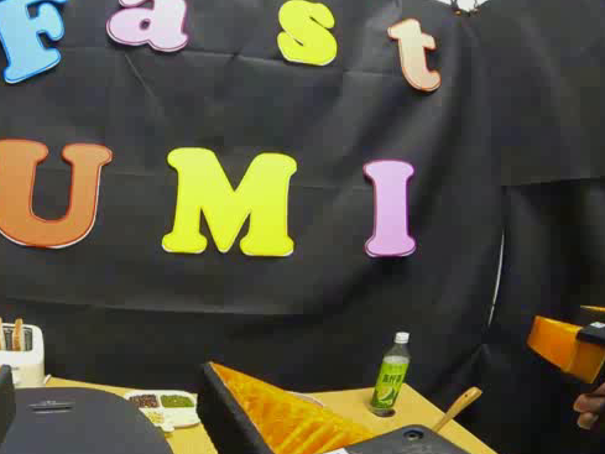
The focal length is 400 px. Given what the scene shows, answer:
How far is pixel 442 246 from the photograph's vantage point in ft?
3.862

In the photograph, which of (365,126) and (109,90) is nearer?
(109,90)

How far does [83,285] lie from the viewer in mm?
842

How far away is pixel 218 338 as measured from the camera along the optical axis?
39.11 inches

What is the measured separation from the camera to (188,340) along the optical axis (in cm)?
96.3

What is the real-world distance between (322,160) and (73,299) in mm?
777

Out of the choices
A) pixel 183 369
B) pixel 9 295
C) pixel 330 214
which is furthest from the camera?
pixel 330 214

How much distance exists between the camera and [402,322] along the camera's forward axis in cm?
115.4

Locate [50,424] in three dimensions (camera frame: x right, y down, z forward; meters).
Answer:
(-0.238, 0.255, 0.313)

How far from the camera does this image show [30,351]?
1.725 feet

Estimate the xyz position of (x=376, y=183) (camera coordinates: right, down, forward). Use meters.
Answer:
(0.220, -0.132, 1.124)

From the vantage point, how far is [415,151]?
3.787 feet

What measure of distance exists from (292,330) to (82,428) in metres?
0.768

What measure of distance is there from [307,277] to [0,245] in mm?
804

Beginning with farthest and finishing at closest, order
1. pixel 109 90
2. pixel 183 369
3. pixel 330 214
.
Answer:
pixel 330 214 > pixel 183 369 > pixel 109 90

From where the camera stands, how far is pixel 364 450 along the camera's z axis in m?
0.083

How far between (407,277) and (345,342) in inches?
10.67

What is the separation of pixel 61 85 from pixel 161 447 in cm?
95.0

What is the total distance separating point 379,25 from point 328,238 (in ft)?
2.607

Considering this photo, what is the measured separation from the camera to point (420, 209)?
1.157 meters

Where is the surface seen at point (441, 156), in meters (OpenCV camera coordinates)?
(0.454, -0.225, 1.173)

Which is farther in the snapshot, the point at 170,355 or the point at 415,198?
the point at 415,198
